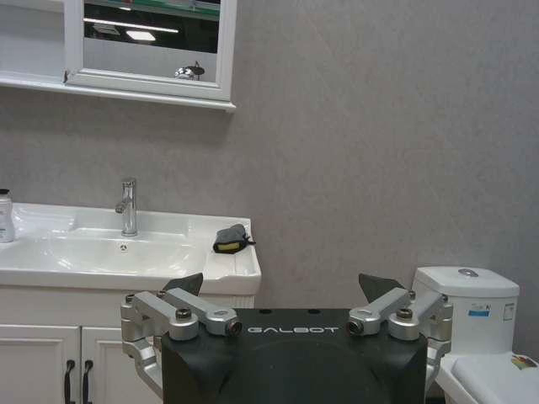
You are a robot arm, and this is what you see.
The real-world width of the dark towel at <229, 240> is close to 10.5 cm.
